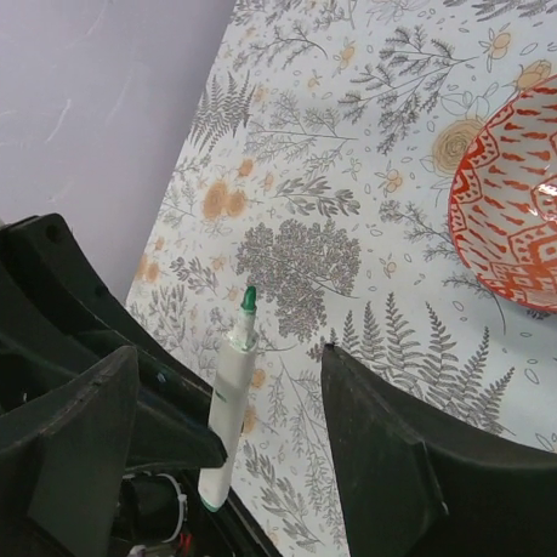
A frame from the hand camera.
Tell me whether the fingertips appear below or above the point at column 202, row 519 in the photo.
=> above
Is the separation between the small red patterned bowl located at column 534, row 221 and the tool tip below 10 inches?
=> yes
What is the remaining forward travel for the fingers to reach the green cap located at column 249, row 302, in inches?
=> 0.4 inches
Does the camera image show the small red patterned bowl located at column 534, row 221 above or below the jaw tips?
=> above
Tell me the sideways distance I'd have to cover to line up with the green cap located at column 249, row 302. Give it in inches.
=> right 0.2 inches
